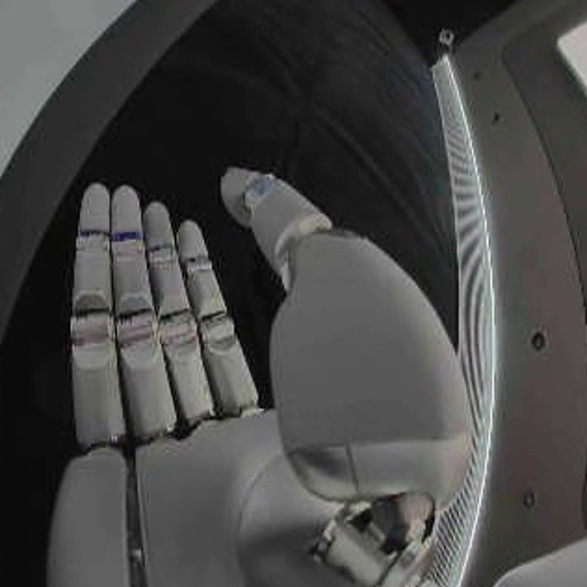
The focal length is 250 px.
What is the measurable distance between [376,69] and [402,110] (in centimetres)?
29.2

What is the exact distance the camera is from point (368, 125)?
117.5 cm

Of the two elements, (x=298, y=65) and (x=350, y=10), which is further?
(x=350, y=10)

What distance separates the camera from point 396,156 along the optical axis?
129.6cm

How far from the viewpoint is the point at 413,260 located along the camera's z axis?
1.212 metres

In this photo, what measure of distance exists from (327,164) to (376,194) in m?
0.301

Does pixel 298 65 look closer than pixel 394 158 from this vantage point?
Yes

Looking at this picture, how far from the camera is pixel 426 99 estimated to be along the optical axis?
76.59 inches

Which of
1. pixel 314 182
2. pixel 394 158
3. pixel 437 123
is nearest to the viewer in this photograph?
pixel 314 182

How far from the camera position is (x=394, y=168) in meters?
1.258

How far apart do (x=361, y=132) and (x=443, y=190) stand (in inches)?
38.82

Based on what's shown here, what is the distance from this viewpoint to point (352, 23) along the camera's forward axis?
1.370m

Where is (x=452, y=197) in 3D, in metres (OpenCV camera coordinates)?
(1.330, -0.598, 1.793)

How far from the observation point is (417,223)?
130.2 cm

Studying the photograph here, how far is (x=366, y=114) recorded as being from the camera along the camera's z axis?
3.892ft

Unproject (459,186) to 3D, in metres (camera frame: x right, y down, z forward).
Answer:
(1.443, -0.691, 1.817)

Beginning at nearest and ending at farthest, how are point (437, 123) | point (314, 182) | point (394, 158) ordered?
point (314, 182), point (394, 158), point (437, 123)

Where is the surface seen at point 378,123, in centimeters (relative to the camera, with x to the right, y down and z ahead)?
(49.7, -75.2, 124.3)

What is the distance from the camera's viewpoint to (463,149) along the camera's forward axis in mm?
1873

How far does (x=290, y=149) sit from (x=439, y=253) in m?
1.126

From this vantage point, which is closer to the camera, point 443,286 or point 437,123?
point 443,286

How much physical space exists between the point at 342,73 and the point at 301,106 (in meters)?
0.480

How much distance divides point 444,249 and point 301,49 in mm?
1299
